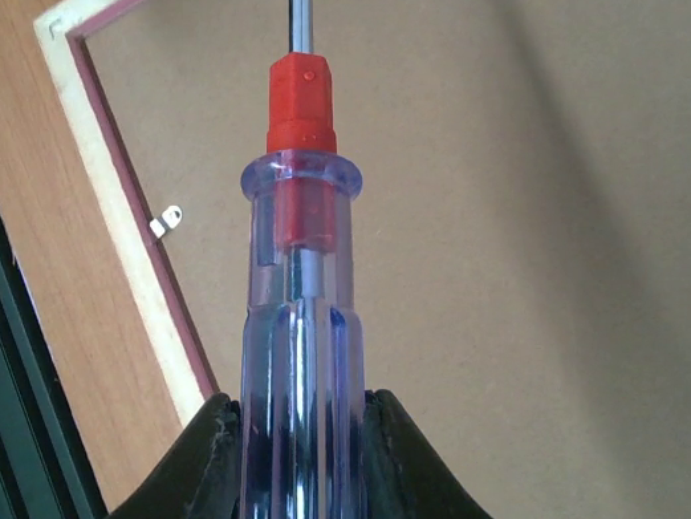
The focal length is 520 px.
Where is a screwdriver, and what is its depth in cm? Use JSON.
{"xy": [301, 503], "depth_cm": 7.6}
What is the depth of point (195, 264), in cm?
24.0
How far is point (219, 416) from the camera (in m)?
0.080
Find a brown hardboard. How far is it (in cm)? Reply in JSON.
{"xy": [523, 65], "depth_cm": 20.8}
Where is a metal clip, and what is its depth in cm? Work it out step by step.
Location: (166, 223)
Edge pixels: (153, 232), (181, 209)
Size in the image = sqrt((181 - 153)**2 + (232 - 209)**2) = 36 px
Actual size ~ 1.7 cm
Depth = focal length * actual size / size in the image = 520 * 1.7 / 36 = 24.6 cm
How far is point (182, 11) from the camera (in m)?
0.243
